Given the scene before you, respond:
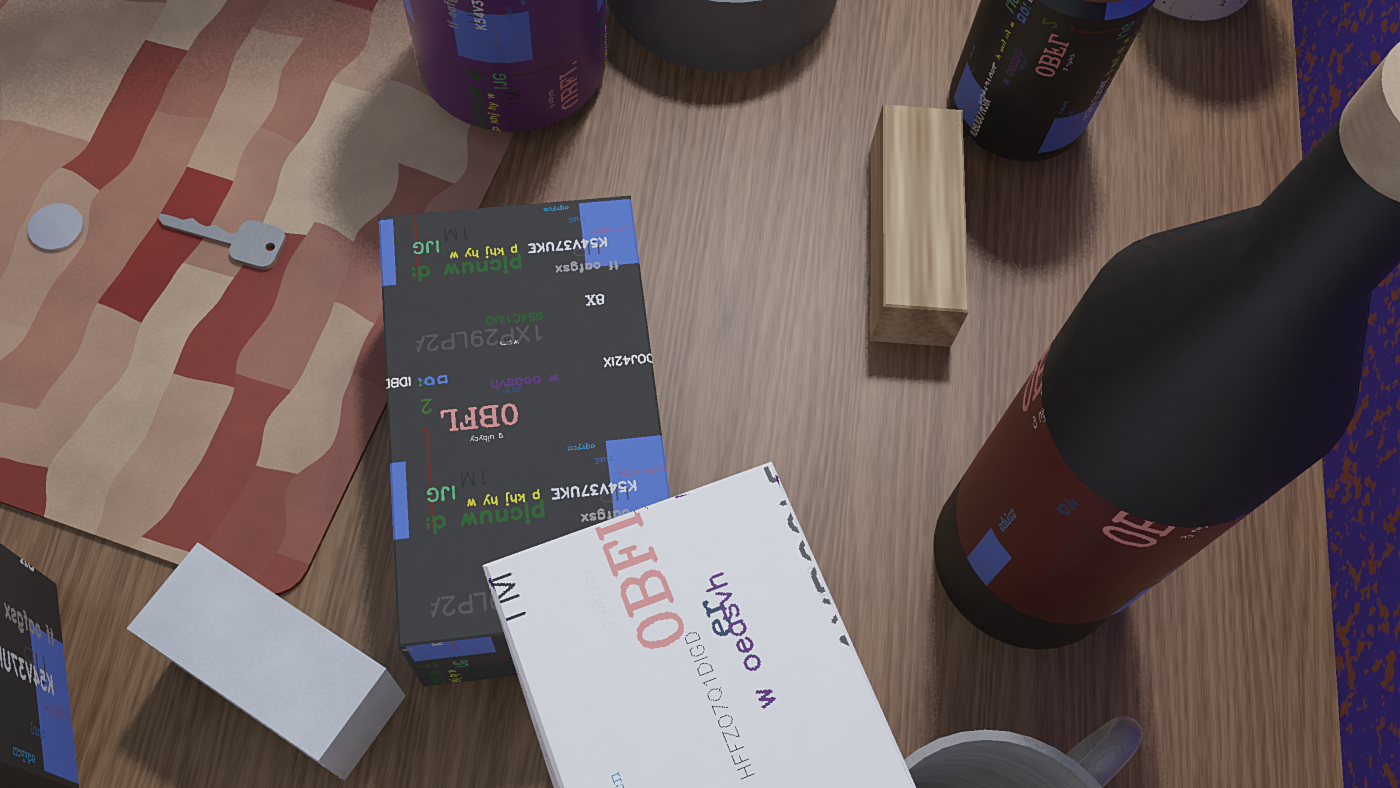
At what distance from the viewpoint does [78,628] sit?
50.7cm

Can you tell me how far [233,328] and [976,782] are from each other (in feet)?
1.106

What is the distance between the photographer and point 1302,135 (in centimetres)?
62.4

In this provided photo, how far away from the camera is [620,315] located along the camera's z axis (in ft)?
1.625

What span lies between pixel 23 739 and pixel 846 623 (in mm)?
287

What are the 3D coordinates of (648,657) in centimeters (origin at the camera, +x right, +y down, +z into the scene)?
(-0.9, 4.7, 24.6)

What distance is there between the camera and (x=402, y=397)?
47.8 cm

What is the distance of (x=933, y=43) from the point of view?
0.635 meters

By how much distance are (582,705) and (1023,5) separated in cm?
37.9

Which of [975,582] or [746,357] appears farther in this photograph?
[746,357]

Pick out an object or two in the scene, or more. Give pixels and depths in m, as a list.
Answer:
- box (508, 406): 0.479 m
- block (917, 226): 0.557 m

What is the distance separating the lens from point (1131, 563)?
0.419 meters

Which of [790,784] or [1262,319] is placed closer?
[790,784]

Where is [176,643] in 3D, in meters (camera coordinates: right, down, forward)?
(-0.175, 0.083, 0.457)

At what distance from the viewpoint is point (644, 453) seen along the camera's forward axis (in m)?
0.475

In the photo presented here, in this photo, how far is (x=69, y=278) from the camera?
56.0 cm

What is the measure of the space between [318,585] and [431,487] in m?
0.085

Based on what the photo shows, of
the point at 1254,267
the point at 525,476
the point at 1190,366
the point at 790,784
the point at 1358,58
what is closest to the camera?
the point at 790,784
